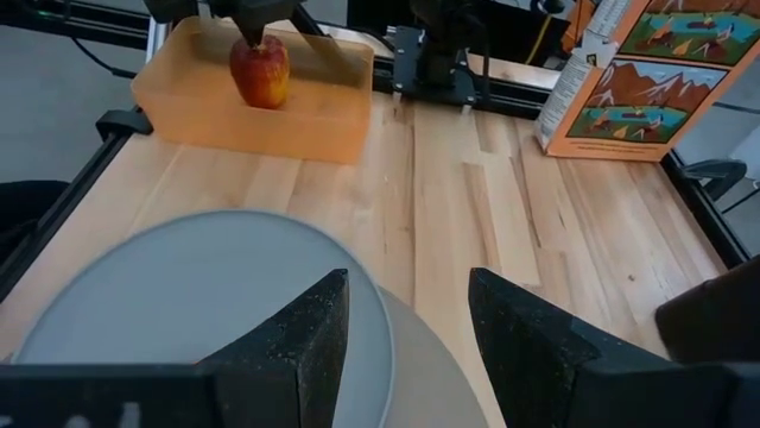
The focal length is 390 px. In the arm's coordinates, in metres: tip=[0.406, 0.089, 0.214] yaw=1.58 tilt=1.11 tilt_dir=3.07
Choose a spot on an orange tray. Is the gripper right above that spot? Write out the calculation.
Orange tray: pixel (297, 119)
Where the gripper would land: below the image
Offset right in the image ~ -0.073 m
Offset up in the image ~ 0.300 m
Image right, in the arm's axes = (cos(yaw), sin(yaw)) = (cos(1.58), sin(1.58)) = (-0.009, 1.000)
Image up, in the arm's axes = (-sin(yaw), cos(yaw)) = (-1.000, -0.009)
Move = offset right * image right + offset up * image up = -0.073 * (-0.009, 1.000) + 0.300 * (-1.000, -0.009) = (-0.299, -0.076) m
Target = tip + move = (0.406, 0.089) + (-0.299, -0.076) = (0.107, 0.013) m
Distance to move = sqrt((-0.299)**2 + (-0.076)**2) = 0.309 m
Lined up (within 0.02 m)? 0.309 >= 0.02, so no
